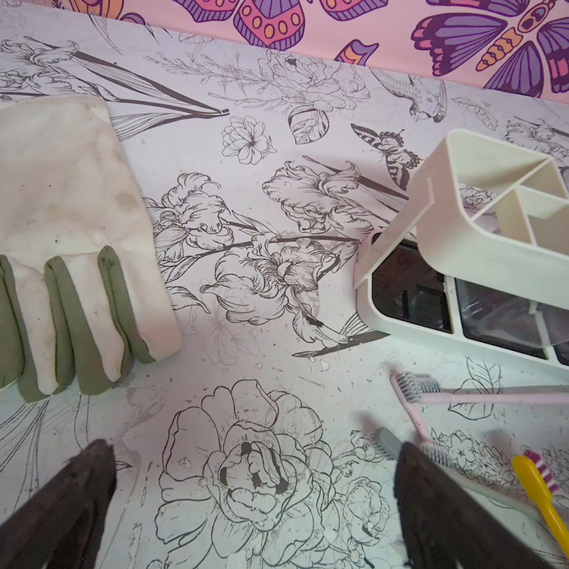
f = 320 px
Right now, the yellow toothbrush is 22 centimetres from the gripper tips.
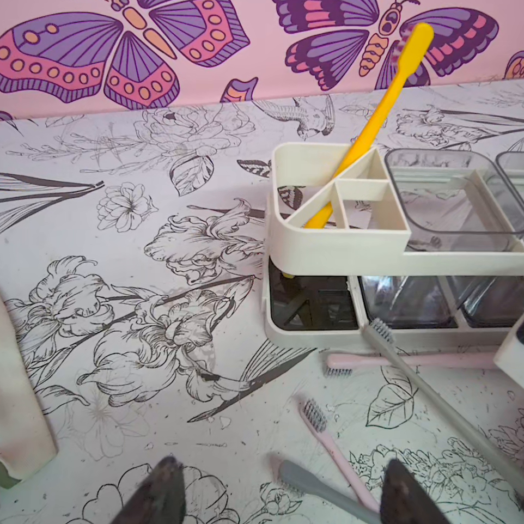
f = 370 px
Right now, the yellow toothbrush is 21 centimetres from the gripper tips.
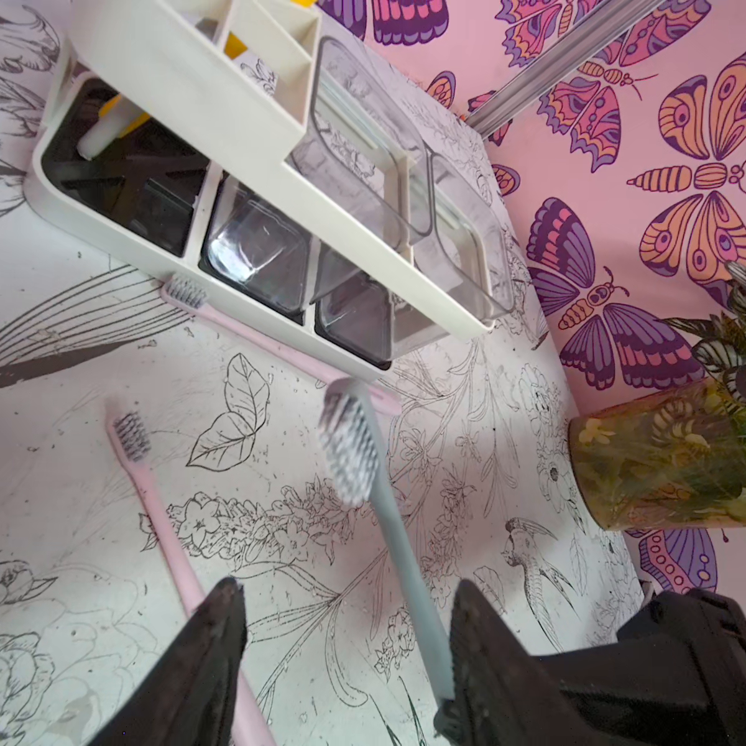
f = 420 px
Right now, the pink toothbrush at (181, 291) is 17 centimetres from the gripper tips.
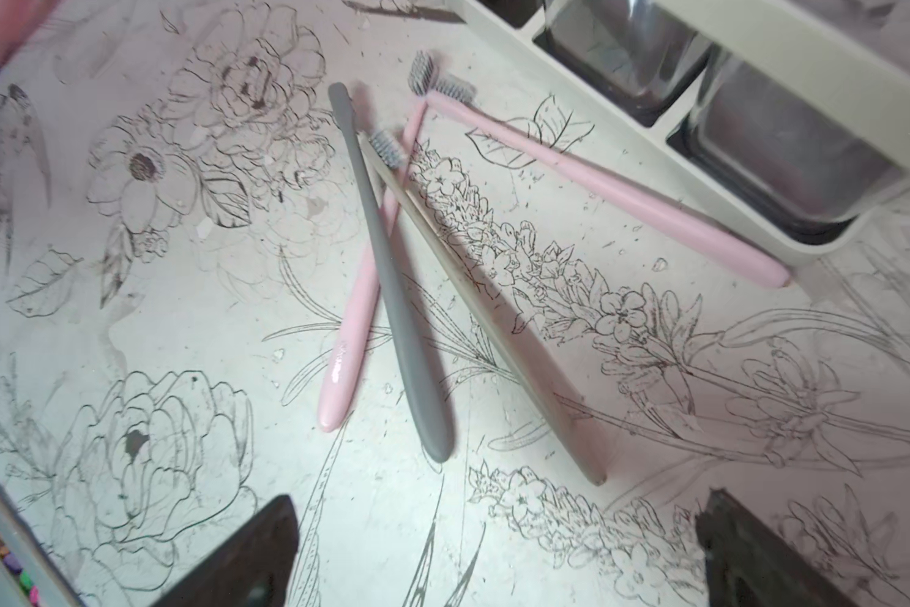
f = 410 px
Right now, the dark grey toothbrush at (425, 399) is 10 centimetres from the gripper tips.
